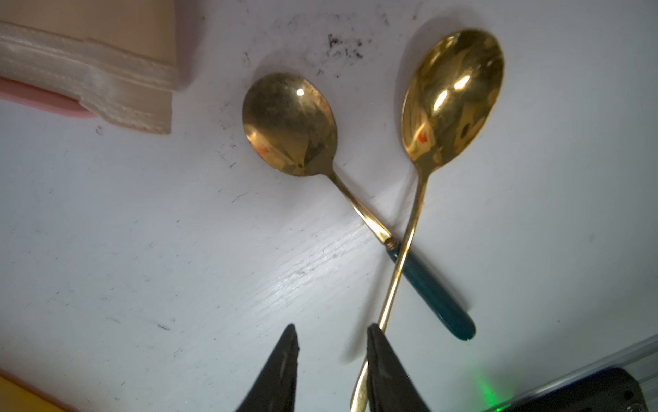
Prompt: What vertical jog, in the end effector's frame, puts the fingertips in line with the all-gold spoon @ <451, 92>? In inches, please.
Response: 3.3 up

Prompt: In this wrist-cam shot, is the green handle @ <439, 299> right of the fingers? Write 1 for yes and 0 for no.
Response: 1

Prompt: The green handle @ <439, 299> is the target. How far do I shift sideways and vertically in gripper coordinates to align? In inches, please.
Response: 2.6 right / 0.8 down

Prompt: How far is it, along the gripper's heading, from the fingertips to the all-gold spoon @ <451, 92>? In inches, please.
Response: 1.8

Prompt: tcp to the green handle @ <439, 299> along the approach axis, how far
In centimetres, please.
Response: 3.8

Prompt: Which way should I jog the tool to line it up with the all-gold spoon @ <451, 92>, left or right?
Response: right

